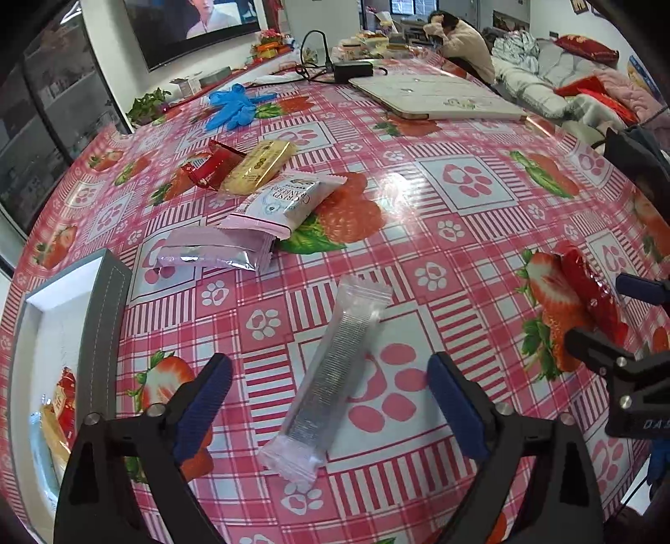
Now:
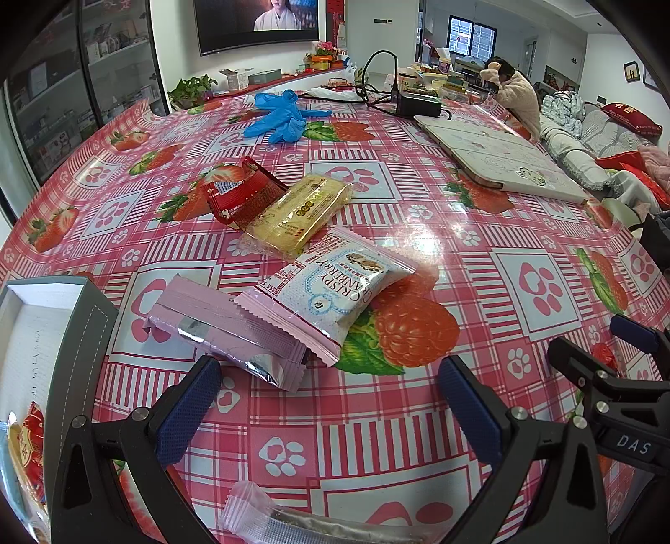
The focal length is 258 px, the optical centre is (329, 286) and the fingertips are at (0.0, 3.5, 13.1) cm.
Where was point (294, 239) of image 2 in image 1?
[254, 183]
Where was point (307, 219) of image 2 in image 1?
[262, 169]
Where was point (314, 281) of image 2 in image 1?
[268, 197]
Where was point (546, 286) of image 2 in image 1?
[473, 178]
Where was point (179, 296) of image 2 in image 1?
[178, 236]
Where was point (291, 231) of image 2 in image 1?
[251, 179]
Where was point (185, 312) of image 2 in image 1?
[184, 243]
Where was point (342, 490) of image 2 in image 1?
[311, 339]
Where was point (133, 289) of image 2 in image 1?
[141, 253]
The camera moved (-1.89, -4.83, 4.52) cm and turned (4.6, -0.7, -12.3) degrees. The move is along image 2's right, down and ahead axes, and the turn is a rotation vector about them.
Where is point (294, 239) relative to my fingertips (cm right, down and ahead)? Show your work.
In image 1: (254, 183)
Lens distortion: too large to triangulate
Depth ~ 14.2 cm
Right of the camera = (x - centre x) * depth / focal length = (294 - 329) * 14.2 / 258 = -1.9 cm
Down from the camera = (y - centre y) * depth / focal length = (239 - 286) * 14.2 / 258 = -2.6 cm
From the fingertips = (right, down, depth) - fingertips = (-1.9, -2.6, 14.2) - (0.0, 3.5, 13.1) = (-1.9, -6.1, 1.1) cm
Would closing now pinch that exact spot? no
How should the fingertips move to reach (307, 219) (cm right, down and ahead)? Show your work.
In image 1: (262, 169)
Lens distortion: too large to triangulate
Depth ~ 15.2 cm
Right of the camera = (x - centre x) * depth / focal length = (307 - 329) * 15.2 / 258 = -1.3 cm
Down from the camera = (y - centre y) * depth / focal length = (219 - 286) * 15.2 / 258 = -3.9 cm
From the fingertips = (right, down, depth) - fingertips = (-1.3, -3.9, 15.2) - (0.0, 3.5, 13.1) = (-1.3, -7.4, 2.1) cm
Would closing now pinch that exact spot? no
